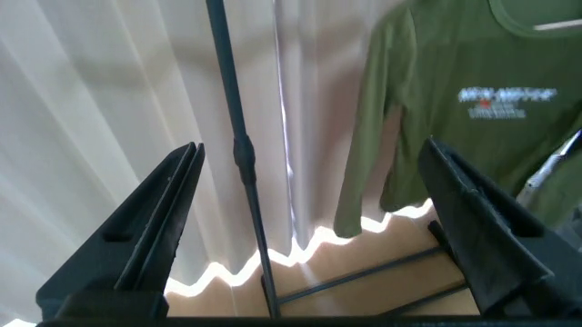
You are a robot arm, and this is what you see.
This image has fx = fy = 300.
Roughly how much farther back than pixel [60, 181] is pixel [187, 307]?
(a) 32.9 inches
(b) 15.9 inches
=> b
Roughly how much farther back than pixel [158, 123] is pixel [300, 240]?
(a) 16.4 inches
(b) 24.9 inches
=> a
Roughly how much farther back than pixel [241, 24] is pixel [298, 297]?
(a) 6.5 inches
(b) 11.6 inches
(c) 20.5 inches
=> c
